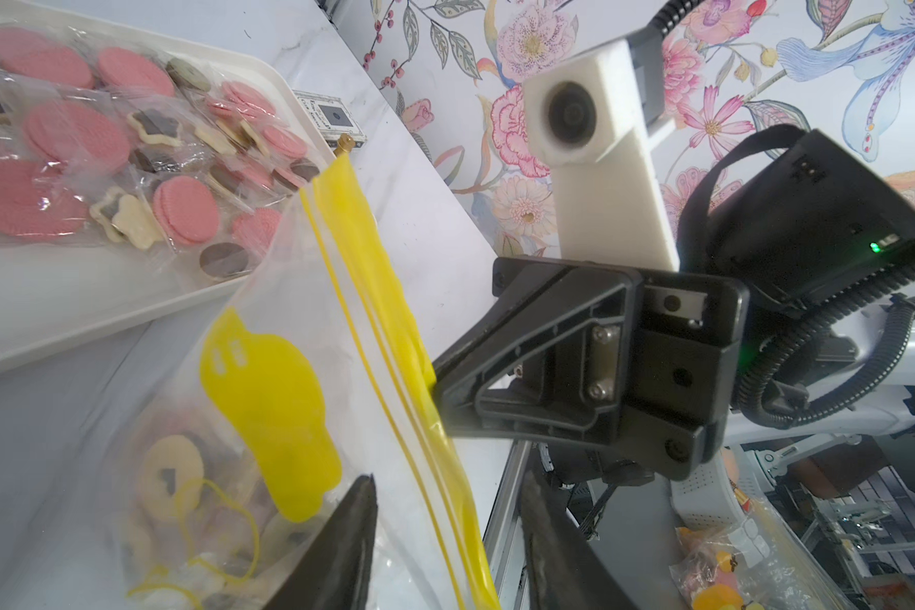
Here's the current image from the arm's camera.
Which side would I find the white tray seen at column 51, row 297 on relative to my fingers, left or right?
Left.
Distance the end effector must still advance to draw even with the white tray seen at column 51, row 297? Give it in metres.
0.106m.
